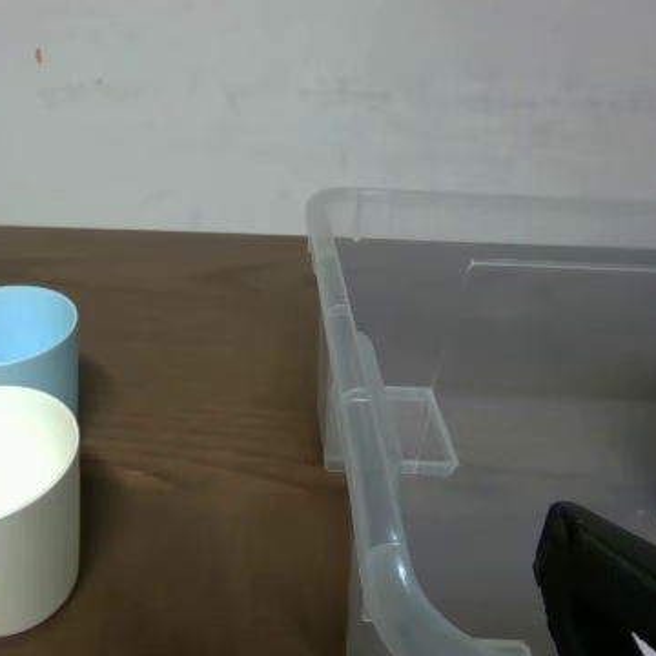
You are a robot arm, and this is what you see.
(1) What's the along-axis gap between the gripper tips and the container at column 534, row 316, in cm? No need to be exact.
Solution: Around 25 centimeters to go.
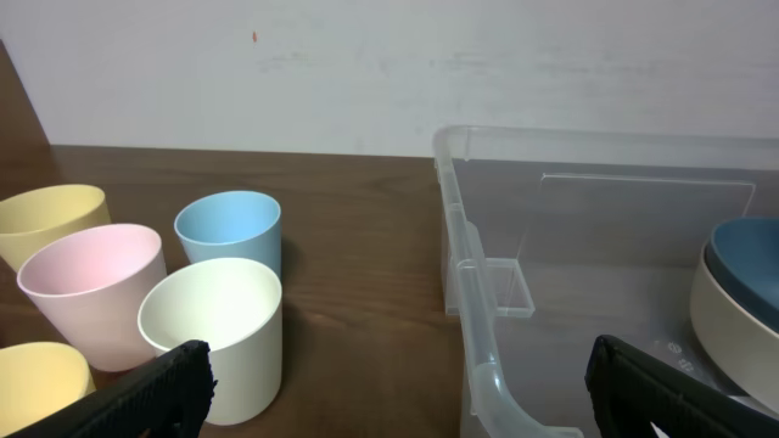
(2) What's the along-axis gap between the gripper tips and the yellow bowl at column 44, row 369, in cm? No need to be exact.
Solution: Around 7 centimeters to go.
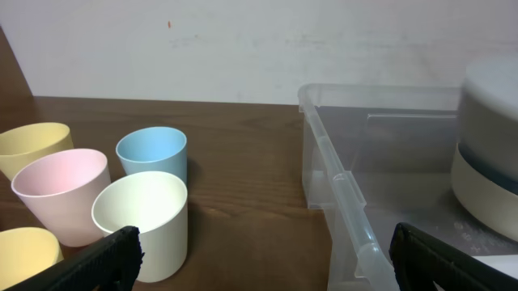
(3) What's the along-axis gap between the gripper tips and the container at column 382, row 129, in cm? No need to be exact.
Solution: Around 25 centimeters to go.
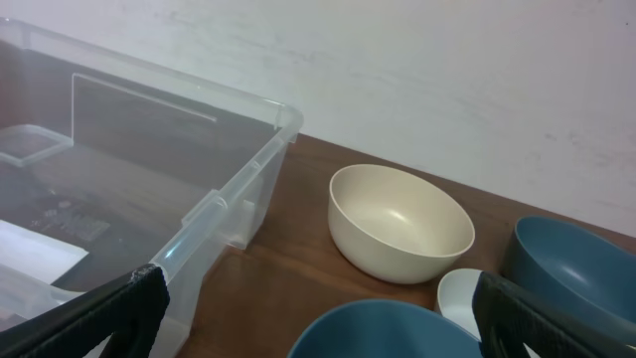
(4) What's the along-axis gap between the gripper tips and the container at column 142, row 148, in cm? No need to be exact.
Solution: Around 31 centimeters to go.
